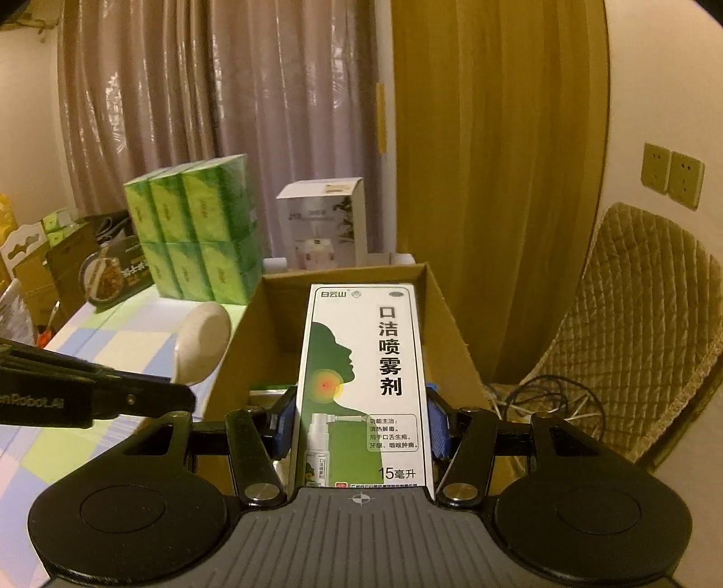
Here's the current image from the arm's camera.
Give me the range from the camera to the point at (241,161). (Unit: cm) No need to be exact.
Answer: Relative to the camera, the point at (241,161) sits at a depth of 50cm.
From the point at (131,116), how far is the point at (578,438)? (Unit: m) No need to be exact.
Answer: Going straight from the point at (131,116) to the point at (578,438) covers 1.97m.
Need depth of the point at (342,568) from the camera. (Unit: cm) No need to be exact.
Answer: The camera is separated from the point at (342,568) by 4cm.
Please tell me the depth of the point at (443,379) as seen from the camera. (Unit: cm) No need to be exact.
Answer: The point at (443,379) sits 36cm from the camera.
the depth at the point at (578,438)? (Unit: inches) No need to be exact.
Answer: The range from the camera to the point at (578,438) is 3in.
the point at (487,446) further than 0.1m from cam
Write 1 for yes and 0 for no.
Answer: 0
